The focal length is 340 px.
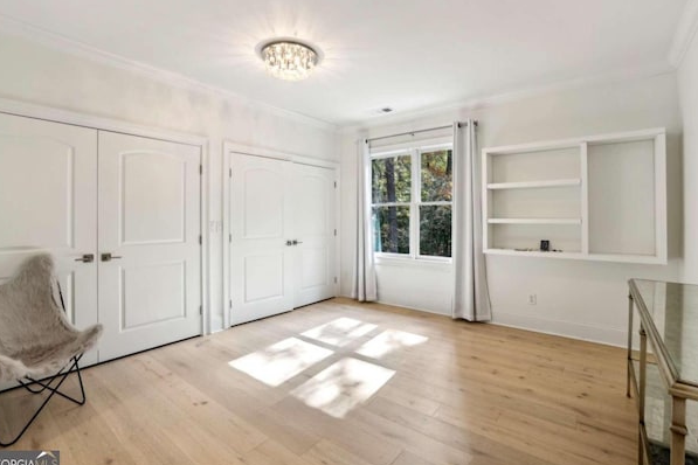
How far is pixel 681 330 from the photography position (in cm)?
130

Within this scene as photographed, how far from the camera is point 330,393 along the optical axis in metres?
2.46

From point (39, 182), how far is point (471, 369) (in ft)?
12.1

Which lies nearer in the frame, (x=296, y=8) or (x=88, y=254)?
(x=296, y=8)

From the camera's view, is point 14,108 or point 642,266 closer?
point 14,108

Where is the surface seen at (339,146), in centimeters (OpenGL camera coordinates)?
(-14, 135, -532)

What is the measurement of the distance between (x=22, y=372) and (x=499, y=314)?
4078mm

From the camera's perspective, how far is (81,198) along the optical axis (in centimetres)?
283

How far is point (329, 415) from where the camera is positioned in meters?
2.18

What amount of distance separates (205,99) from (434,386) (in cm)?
352

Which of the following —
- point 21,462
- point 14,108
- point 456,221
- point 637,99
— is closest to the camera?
point 21,462

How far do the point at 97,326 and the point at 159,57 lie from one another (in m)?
2.22

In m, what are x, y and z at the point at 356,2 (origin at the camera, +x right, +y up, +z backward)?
(0.05, 1.48, -2.15)

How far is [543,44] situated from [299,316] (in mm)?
3778

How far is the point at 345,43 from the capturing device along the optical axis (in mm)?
2676

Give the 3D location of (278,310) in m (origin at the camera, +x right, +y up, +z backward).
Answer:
(-0.90, -1.00, -4.44)

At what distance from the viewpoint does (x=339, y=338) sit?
139 inches

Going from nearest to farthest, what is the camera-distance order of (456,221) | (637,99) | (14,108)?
(14,108) → (637,99) → (456,221)

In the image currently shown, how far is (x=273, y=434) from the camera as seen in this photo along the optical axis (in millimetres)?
2012

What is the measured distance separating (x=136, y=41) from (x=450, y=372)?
11.9 feet

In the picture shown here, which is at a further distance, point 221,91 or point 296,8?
point 221,91

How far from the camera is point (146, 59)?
117 inches

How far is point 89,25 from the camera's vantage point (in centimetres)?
248
